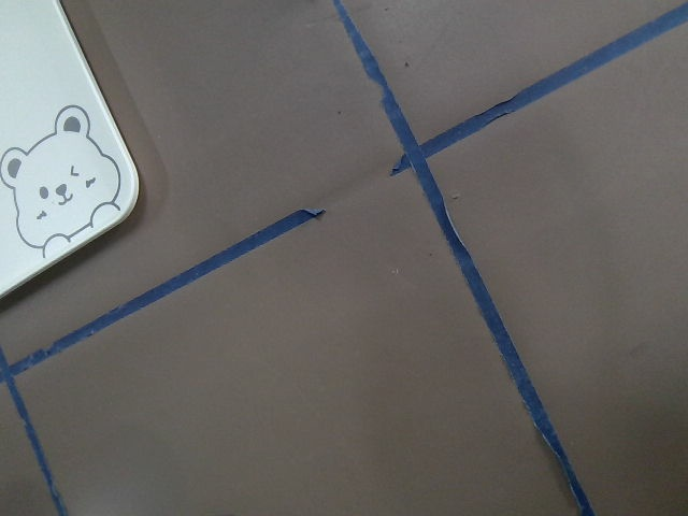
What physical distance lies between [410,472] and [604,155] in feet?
0.797

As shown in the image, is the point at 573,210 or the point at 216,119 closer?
the point at 573,210

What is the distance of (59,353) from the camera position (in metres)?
0.418

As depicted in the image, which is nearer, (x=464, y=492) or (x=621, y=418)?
(x=621, y=418)

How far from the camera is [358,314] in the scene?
34.8 centimetres

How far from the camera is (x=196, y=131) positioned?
1.235 ft

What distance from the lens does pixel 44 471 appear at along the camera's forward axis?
16.79 inches

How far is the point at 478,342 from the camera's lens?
1.074 feet

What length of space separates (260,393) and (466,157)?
22.4 centimetres

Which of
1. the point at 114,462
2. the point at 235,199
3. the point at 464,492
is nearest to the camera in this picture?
the point at 464,492

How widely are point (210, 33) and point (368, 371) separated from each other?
0.274 m

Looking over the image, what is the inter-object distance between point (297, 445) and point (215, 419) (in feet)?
0.222

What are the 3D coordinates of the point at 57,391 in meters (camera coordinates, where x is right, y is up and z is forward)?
(-0.243, -0.115, 0.420)

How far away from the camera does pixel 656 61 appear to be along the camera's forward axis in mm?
295

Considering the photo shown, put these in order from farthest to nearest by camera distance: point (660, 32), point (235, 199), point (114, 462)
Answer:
1. point (114, 462)
2. point (235, 199)
3. point (660, 32)

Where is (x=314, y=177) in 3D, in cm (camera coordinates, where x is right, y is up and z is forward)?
(-2.2, 5.6, 35.3)

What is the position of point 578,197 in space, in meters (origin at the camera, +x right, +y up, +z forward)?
(0.145, 0.037, 0.308)

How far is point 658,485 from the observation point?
30.2cm

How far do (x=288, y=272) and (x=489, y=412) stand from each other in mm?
167

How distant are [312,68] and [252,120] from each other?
0.058 meters

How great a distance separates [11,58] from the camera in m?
0.418

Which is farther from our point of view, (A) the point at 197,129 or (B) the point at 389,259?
(A) the point at 197,129

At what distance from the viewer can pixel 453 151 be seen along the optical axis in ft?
1.074
